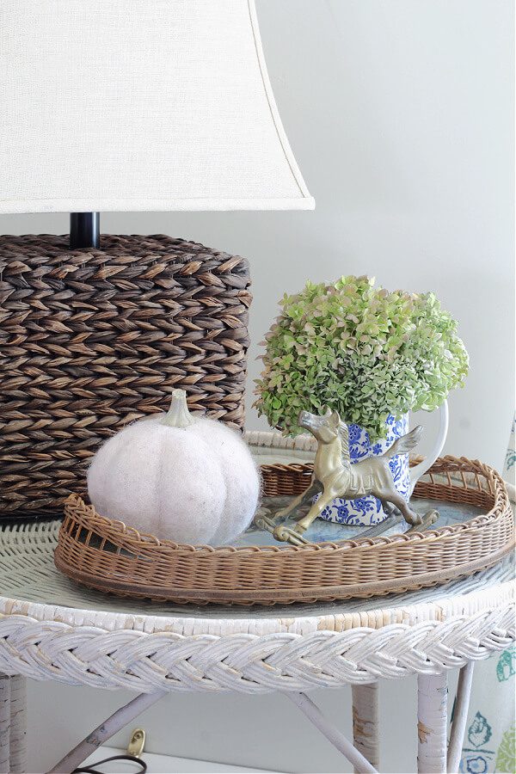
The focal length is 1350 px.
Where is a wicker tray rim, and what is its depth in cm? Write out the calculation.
Pixel: (340, 545)
Endpoints: (68, 514), (508, 504)
Span in pixels = sqrt((508 - 68)^2 + (514 - 504)^2) = 440 px
True span ≈ 40.0 cm
Depth = focal length * true span / span in pixels = 1350 * 40.0 / 440 = 122.7 cm
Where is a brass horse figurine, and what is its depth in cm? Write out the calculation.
Pixel: (345, 475)
Endpoints: (271, 525), (420, 435)
Span in pixels = sqrt((420 - 271)^2 + (525 - 435)^2) = 174 px
True span ≈ 17.0 cm
Depth = focal length * true span / span in pixels = 1350 * 17.0 / 174 = 131.9 cm
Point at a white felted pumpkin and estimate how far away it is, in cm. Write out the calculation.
Pixel: (177, 477)
Endpoints: (91, 463), (258, 491)
Span in pixels = sqrt((258 - 91)^2 + (491 - 463)^2) = 169 px
True span ≈ 15.4 cm
Depth = focal length * true span / span in pixels = 1350 * 15.4 / 169 = 123.0 cm
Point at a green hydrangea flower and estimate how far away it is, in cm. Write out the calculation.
Pixel: (358, 355)
Endpoints: (265, 365), (463, 345)
Span in pixels = sqrt((463 - 265)^2 + (365 - 345)^2) = 199 px
True span ≈ 20.3 cm
Depth = focal length * true span / span in pixels = 1350 * 20.3 / 199 = 137.7 cm
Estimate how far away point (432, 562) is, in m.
1.227
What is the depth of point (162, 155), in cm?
123.4
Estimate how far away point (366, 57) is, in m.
1.848
